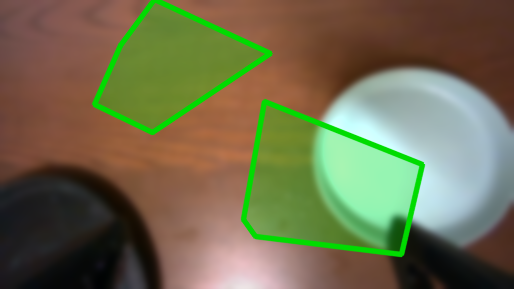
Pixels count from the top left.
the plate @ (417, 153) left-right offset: 17.7 cm right
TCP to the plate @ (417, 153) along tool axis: 18.3 cm
